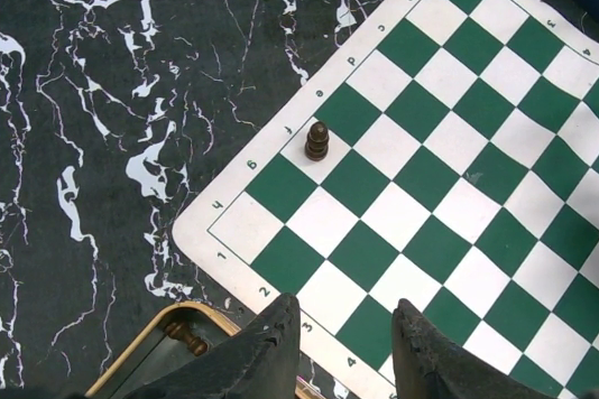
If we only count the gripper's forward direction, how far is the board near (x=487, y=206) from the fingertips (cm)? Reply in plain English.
About 16.7 cm along the axis.
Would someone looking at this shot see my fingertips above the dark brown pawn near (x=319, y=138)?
No.
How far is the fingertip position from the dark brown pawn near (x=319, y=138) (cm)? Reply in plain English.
It's 18.7 cm.
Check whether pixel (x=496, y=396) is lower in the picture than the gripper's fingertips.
Yes.
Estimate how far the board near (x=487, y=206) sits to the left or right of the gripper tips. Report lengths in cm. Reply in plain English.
About 10.1 cm right.
